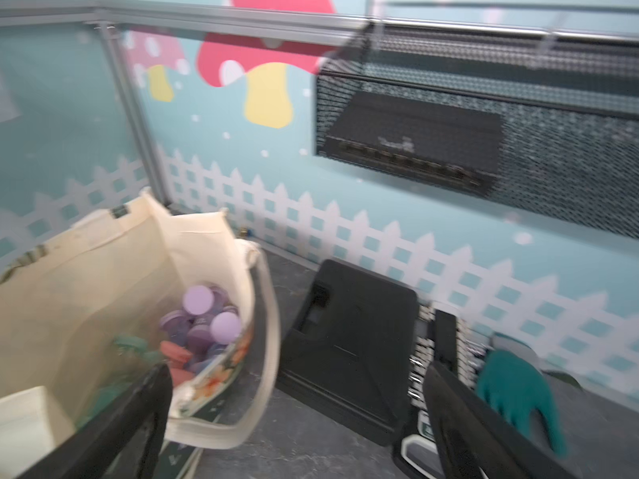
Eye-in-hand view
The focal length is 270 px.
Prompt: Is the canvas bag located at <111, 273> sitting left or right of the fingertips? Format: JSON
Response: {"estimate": "left"}

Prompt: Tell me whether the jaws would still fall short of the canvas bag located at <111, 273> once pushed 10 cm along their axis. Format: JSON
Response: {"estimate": true}

